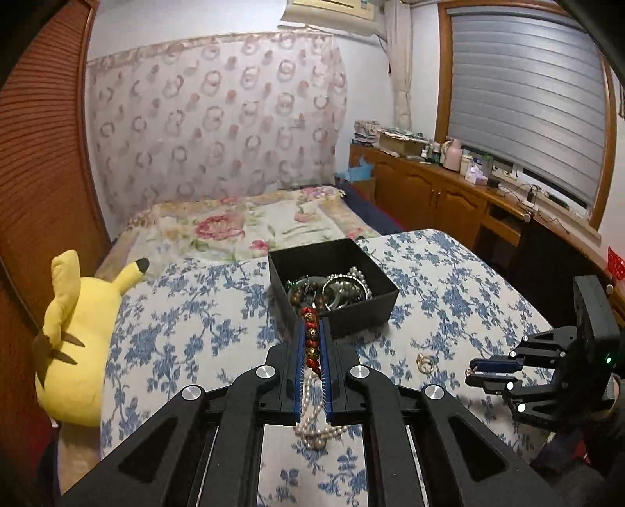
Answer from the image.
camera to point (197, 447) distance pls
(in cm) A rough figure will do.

Approximately 4 cm.

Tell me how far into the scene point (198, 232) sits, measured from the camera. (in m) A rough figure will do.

It's about 1.06 m away.

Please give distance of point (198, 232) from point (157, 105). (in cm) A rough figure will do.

Roughly 134 cm in a straight line.

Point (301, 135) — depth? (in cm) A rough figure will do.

Around 194 cm.

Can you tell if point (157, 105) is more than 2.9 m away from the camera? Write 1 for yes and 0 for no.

0

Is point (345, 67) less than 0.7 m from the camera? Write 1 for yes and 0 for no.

0

